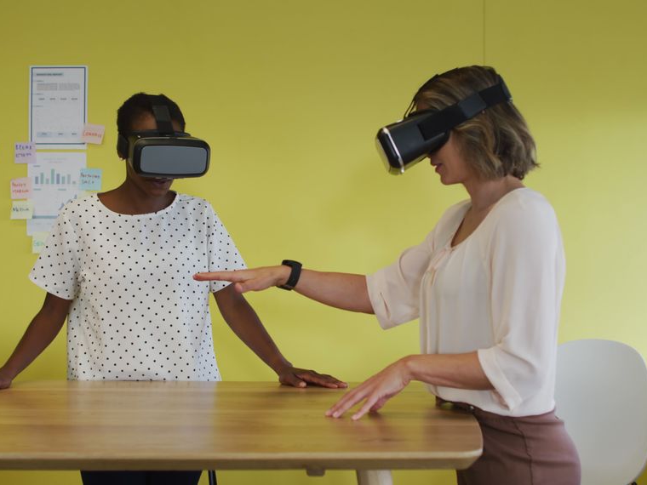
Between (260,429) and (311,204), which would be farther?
(311,204)

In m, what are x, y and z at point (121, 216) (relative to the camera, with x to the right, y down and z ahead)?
(-0.50, -0.06, 2.06)

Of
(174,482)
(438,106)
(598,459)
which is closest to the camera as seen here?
(438,106)

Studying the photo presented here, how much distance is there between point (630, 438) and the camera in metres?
2.64

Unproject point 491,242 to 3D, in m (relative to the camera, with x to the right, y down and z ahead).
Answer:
(0.31, 0.00, 1.52)

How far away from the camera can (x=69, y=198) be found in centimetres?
323

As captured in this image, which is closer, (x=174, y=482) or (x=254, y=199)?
(x=174, y=482)

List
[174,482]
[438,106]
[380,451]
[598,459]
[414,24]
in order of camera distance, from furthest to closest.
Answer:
[414,24], [598,459], [174,482], [438,106], [380,451]

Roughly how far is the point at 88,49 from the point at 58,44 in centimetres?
13

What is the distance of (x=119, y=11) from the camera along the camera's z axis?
10.7ft

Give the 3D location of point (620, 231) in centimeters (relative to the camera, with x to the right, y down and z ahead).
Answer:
(114, -4, 324)

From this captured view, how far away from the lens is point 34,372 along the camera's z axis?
3273 millimetres

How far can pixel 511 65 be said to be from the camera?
3.22m

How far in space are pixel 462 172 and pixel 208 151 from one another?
1.72ft

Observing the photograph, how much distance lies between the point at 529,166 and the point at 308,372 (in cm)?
73

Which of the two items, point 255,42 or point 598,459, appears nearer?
point 598,459

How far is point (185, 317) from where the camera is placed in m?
2.04

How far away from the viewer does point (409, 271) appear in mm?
1914

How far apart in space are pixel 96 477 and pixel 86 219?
62 cm

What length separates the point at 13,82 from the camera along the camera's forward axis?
3.27 metres

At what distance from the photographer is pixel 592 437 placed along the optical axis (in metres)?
2.71

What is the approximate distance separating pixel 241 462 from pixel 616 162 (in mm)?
2371

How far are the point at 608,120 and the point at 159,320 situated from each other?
6.69 feet
